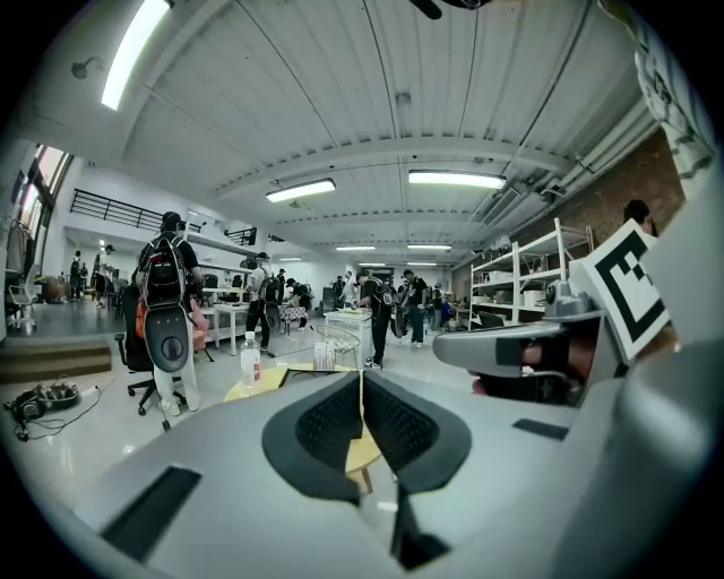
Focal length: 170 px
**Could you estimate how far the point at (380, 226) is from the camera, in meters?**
approx. 4.253 meters

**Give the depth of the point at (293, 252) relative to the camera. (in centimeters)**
approx. 550.5 centimeters

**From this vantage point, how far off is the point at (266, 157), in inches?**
approx. 73.7 inches

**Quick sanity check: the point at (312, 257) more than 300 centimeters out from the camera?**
yes

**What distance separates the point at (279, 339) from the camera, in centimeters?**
approx. 332.9 centimeters

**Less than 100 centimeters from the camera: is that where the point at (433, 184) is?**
no

